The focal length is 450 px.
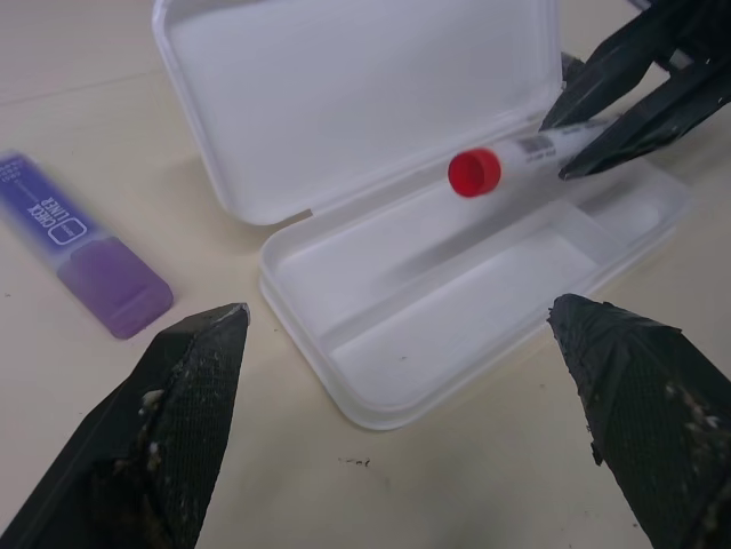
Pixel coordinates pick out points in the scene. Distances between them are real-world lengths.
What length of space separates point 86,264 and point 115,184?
6.2 cm

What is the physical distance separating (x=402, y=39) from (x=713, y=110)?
0.397 feet

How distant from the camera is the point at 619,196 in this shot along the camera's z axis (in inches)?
9.03

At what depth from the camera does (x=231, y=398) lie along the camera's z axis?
8.9cm

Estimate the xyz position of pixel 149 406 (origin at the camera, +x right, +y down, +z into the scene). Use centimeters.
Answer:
(-3.0, 1.8, 6.2)

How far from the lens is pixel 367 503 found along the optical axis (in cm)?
14.0

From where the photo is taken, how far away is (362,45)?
18.6 centimetres

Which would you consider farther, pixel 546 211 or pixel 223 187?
pixel 546 211

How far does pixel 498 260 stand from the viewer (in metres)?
0.198

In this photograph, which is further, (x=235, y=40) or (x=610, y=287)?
(x=610, y=287)

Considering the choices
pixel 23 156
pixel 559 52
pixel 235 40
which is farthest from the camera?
pixel 559 52

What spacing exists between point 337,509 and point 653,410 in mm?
101

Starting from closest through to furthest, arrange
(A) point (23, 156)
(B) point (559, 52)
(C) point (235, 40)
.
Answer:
(C) point (235, 40), (A) point (23, 156), (B) point (559, 52)

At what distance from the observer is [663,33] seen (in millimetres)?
165

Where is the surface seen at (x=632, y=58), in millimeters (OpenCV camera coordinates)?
(96, -79, 162)

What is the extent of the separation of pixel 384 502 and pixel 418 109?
0.542ft

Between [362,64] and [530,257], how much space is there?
110mm

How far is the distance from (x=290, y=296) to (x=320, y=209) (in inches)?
1.64

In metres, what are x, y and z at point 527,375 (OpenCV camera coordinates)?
(0.061, 0.037, 0.171)

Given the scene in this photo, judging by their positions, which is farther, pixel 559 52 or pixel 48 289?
pixel 559 52

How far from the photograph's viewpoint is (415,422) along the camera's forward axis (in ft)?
0.517

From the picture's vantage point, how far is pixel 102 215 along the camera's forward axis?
0.201 meters

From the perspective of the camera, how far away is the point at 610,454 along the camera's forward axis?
0.080 metres
